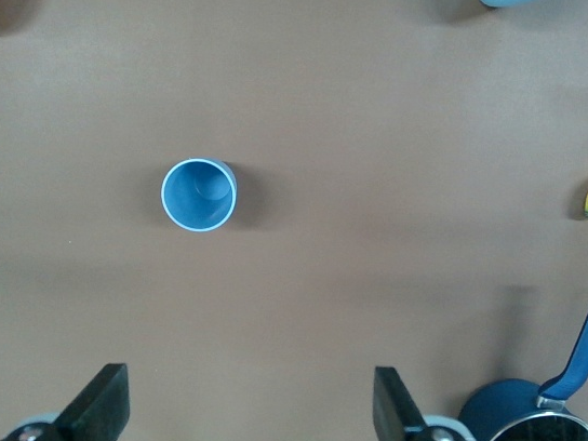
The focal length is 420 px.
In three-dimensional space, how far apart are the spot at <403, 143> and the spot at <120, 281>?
approx 42.5 cm
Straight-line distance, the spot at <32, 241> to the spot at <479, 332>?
Around 64.1 cm.
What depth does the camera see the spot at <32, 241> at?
I'd estimate 55.3 cm.
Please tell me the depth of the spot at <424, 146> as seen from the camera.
The spot at <424, 146> sits about 54.3 cm away.
